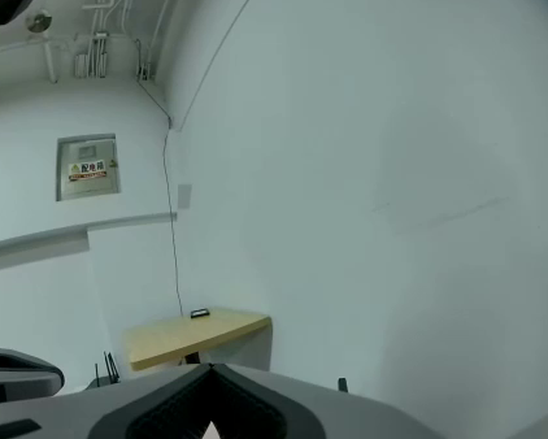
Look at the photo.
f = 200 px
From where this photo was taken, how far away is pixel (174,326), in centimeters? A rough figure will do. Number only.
78

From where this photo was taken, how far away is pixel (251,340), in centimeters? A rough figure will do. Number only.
89

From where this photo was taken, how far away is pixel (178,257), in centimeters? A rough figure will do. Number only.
127

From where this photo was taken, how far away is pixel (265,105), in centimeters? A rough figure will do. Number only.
76

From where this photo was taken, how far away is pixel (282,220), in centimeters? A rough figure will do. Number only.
75

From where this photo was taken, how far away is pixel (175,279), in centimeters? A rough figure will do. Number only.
120

